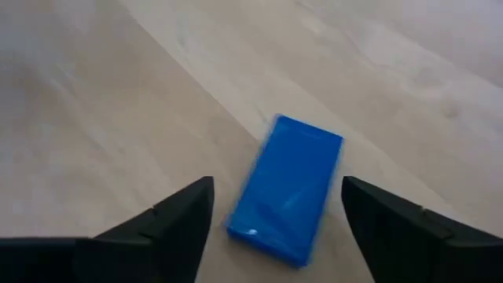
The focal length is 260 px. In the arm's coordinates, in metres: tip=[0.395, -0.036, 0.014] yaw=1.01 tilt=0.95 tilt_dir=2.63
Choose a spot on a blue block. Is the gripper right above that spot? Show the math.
Blue block: pixel (288, 187)
Where the gripper would land: (277, 188)
Gap right in the image ≈ 0.004 m
Gap up in the image ≈ 0.000 m
Image right, in the arm's axes = (cos(yaw), sin(yaw)) = (cos(1.01), sin(1.01)) = (0.532, 0.847)
Image up, in the arm's axes = (-sin(yaw), cos(yaw)) = (-0.847, 0.532)
Move = gap right · image right + gap up · image up = 0.004 · (0.532, 0.847) + 0.000 · (-0.847, 0.532) = (0.002, 0.003) m
Target = tip + move = (0.395, -0.036) + (0.002, 0.003) = (0.397, -0.033) m
Length of the move = √(0.002² + 0.003²) = 0.004 m
Lined up (within 0.02 m)? 0.004 < 0.02, so yes
